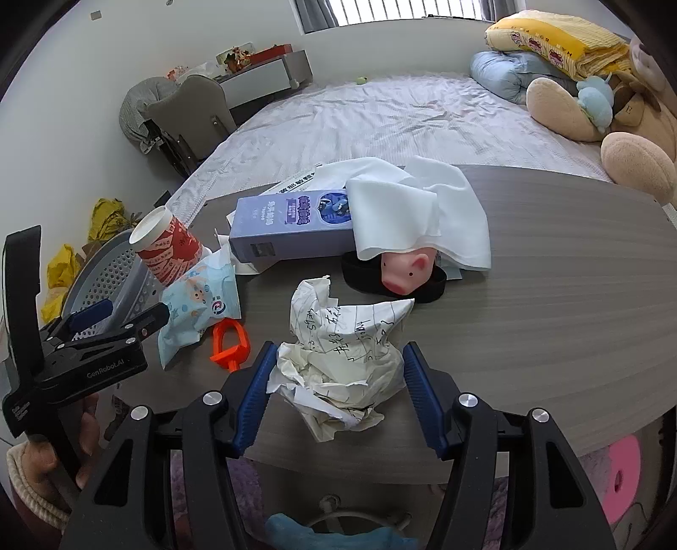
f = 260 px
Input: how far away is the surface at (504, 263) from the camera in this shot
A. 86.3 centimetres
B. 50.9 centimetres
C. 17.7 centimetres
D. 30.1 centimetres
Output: C.
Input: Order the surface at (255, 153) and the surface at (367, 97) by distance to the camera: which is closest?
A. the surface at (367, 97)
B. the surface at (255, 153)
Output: B.
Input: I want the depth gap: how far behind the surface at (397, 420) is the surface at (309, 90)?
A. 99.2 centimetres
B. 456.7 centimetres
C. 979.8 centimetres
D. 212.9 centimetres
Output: A.
